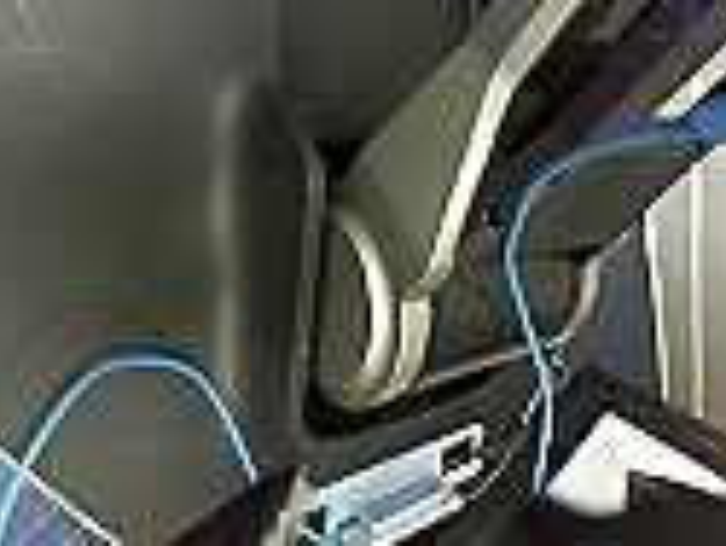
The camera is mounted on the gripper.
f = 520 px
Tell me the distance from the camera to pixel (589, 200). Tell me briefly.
253 mm.
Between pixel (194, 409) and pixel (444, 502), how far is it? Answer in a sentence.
The distance is about 225 mm.
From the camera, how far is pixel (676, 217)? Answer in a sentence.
Pixel (676, 217) sits about 1241 mm away.
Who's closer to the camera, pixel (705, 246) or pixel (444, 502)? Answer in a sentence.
It's pixel (444, 502).
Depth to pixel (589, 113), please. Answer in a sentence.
I'd say 193 mm.
